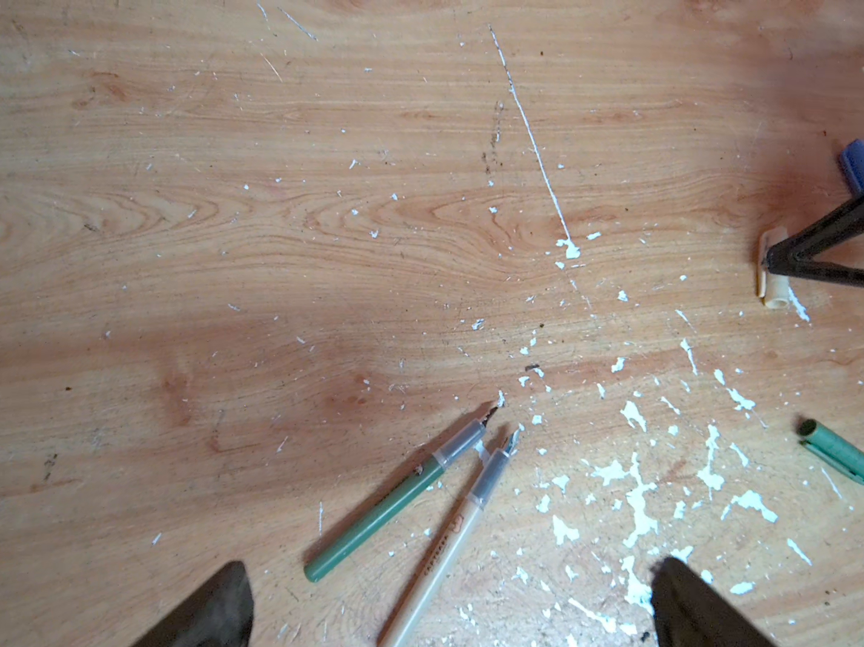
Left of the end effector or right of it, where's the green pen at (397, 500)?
Left
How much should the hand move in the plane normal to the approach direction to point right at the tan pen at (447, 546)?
2mm to the right, then 89mm down
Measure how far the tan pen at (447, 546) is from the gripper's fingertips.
Approximately 121mm
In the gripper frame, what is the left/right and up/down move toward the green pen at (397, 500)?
23mm to the left, then 69mm down
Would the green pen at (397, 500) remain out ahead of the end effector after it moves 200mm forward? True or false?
False
